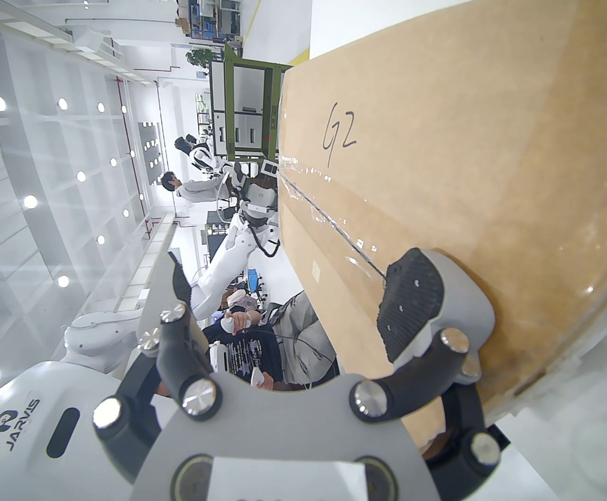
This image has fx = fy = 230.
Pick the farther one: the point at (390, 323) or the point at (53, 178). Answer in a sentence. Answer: The point at (53, 178) is further away.
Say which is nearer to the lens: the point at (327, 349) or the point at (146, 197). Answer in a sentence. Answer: The point at (327, 349) is closest.
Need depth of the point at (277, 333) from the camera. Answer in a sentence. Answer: It's roughly 107.8 centimeters from the lens.
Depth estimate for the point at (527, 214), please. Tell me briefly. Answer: 6.3 centimeters or so.
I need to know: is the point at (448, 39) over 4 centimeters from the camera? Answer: yes
